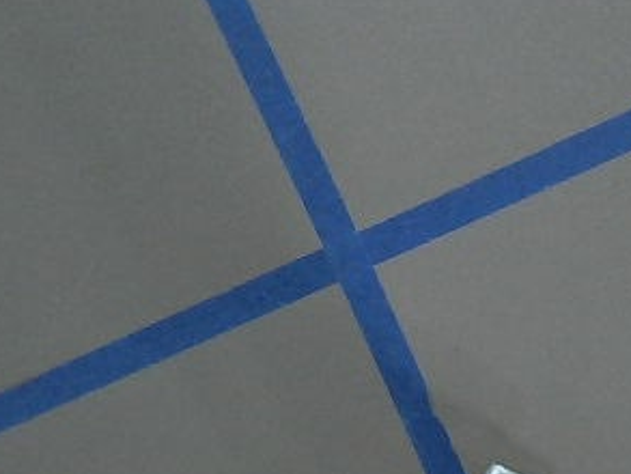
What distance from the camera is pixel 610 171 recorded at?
0.26 meters

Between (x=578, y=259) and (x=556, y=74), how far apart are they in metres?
0.05

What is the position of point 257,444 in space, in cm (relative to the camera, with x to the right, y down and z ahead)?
(-1.6, 5.6, 27.0)

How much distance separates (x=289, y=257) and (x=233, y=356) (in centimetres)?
3.1

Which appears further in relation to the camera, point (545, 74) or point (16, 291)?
point (16, 291)

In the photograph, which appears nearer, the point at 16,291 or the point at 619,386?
the point at 619,386

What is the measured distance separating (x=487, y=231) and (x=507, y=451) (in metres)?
0.06

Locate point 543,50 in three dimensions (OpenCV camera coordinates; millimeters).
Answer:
(60, -49, 257)

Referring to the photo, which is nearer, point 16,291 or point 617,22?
point 617,22

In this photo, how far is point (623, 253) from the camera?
25.5 centimetres

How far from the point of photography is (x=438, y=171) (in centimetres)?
26.2

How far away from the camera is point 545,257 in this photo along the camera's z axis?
25.8 cm

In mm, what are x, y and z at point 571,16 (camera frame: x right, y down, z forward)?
(67, -58, 256)

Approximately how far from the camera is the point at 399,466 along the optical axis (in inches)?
10.41

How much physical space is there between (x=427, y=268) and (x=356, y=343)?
0.03 metres

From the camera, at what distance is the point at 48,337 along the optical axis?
278 mm

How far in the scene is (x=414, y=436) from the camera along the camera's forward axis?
0.865 feet

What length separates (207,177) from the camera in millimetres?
271

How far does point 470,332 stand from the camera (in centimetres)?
26.1

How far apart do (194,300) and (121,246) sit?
2.4 centimetres
